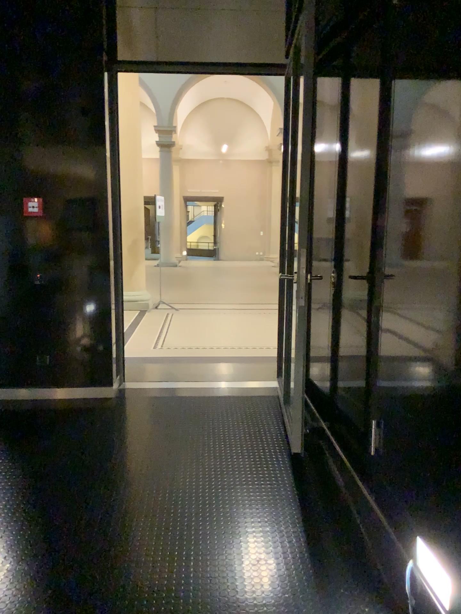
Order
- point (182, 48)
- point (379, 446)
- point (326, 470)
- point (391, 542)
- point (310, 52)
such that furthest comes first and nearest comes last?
point (182, 48)
point (326, 470)
point (310, 52)
point (379, 446)
point (391, 542)

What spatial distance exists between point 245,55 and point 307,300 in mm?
2287

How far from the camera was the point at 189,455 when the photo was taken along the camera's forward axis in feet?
10.1

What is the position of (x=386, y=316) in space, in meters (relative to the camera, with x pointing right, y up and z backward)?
(0.69, -0.07, -2.23)

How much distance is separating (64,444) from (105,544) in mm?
1013

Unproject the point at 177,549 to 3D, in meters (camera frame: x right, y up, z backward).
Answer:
(-0.23, -1.11, -2.26)

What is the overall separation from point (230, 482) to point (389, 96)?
2.07m

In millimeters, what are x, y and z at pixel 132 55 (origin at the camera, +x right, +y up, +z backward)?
(-794, 1998, -4148)

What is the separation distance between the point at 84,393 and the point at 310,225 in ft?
7.38

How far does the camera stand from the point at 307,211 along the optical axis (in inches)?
111

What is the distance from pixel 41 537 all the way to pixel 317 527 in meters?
1.29

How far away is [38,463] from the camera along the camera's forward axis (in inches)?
115

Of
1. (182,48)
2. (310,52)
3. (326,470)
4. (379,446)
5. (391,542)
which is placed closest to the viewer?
(391,542)

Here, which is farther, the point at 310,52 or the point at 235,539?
the point at 310,52

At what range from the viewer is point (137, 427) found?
3.49 meters

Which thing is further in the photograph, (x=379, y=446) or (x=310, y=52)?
(x=310, y=52)

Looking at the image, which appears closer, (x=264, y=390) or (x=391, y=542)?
(x=391, y=542)

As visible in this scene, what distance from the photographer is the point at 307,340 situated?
2953mm

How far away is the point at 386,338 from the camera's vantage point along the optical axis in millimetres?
2236

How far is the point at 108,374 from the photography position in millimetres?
4004

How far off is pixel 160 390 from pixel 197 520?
6.11 feet

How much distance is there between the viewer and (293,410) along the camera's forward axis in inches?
132

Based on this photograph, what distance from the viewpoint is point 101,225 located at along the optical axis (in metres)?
3.84
